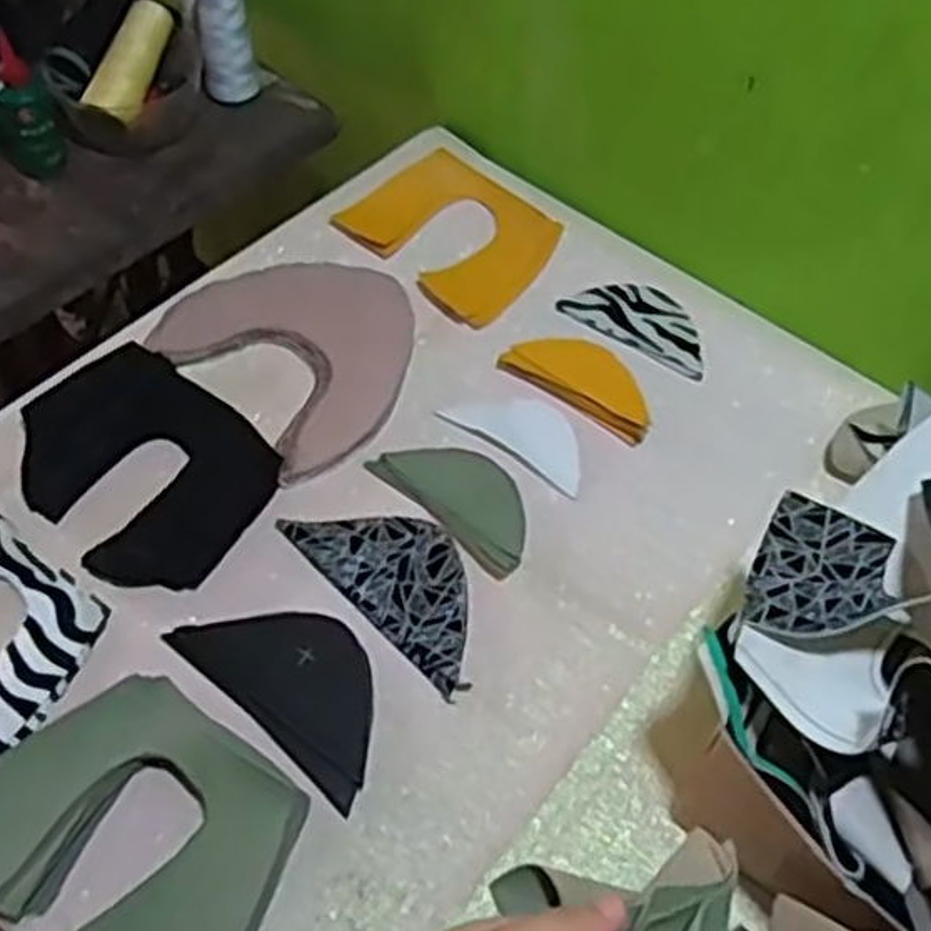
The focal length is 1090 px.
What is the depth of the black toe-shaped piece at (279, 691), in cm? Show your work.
Opposite edges: (165, 635), (348, 814)
Real size ≈ 14.4 cm
Size in pixels = √((348 − 165)² + (814 − 635)²) = 256 px
Distance = focal length × real size ÷ size in pixels = 1090 × 14.4 ÷ 256 = 61.3 cm
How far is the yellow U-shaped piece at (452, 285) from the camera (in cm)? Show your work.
Opposite edges: (386, 178), (527, 289)
Real size ≈ 13.8 cm
Size in pixels = √((527 − 386)² + (289 − 178)²) = 179 px
Distance = focal length × real size ÷ size in pixels = 1090 × 13.8 ÷ 179 = 84.0 cm
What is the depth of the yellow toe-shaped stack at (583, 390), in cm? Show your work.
Opposite edges: (508, 349), (648, 430)
Real size ≈ 11.1 cm
Size in pixels = √((648 − 508)² + (430 − 349)²) = 162 px
Distance = focal length × real size ÷ size in pixels = 1090 × 11.1 ÷ 162 = 74.7 cm
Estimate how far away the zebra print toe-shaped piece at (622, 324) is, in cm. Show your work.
Opposite edges: (558, 299), (705, 373)
Real size ≈ 12.0 cm
Size in pixels = √((705 − 558)² + (373 − 299)²) = 165 px
Distance = focal length × real size ÷ size in pixels = 1090 × 12.0 ÷ 165 = 79.3 cm
